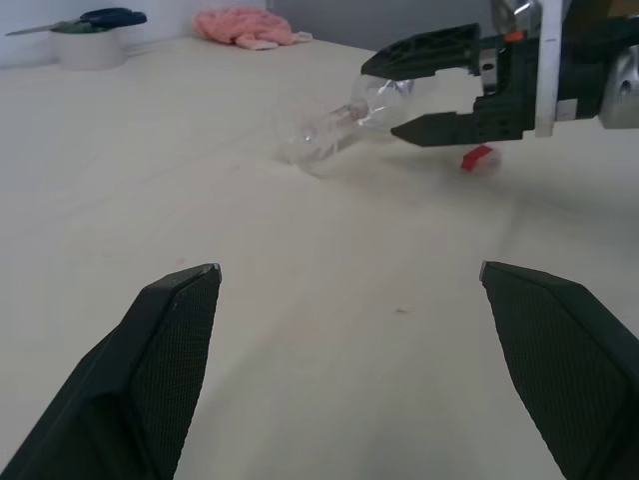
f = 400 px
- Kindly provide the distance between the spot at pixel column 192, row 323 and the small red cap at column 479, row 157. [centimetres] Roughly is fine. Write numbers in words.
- thirty-three centimetres
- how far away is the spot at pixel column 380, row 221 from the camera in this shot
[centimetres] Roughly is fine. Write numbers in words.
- twenty-eight centimetres
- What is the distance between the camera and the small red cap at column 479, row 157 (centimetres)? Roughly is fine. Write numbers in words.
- thirty-five centimetres
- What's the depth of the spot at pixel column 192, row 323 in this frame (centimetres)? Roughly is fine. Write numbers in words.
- eight centimetres
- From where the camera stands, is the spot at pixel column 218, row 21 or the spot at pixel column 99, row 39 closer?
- the spot at pixel column 99, row 39
